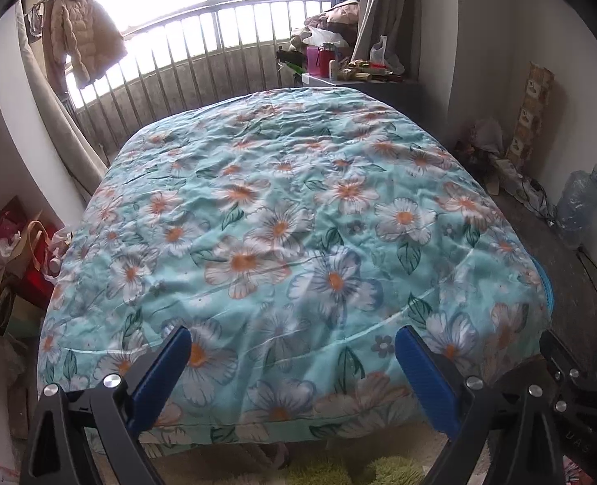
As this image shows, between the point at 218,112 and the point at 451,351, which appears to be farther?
the point at 218,112

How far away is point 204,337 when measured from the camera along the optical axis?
172 mm

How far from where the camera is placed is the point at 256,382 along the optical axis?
154 mm

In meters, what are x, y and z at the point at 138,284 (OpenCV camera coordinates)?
(-0.156, 0.039, 0.208)

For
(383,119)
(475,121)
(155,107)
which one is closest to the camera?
(383,119)

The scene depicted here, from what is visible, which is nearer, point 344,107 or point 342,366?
point 342,366

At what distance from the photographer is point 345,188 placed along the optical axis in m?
0.274

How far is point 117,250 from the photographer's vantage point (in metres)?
0.240

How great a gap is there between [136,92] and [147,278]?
2449mm

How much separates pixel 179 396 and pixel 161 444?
6.5 centimetres

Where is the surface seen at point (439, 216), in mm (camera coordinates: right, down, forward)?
(152, -30, 242)

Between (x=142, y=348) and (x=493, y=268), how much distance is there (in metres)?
0.336

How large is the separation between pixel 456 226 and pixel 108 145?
278.7 cm

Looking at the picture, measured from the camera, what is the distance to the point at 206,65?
1.785 metres

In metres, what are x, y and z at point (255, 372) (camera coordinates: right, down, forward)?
(-0.030, 0.090, 0.158)

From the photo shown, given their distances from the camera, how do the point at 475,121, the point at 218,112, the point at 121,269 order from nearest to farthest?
the point at 121,269, the point at 218,112, the point at 475,121

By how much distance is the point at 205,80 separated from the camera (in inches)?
74.02

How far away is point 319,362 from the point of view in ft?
0.529

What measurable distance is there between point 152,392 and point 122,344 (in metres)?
0.151

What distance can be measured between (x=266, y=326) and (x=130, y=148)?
0.511m

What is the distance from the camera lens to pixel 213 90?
77.88 inches

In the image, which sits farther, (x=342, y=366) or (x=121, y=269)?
(x=121, y=269)

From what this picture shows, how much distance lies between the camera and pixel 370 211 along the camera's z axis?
249 millimetres
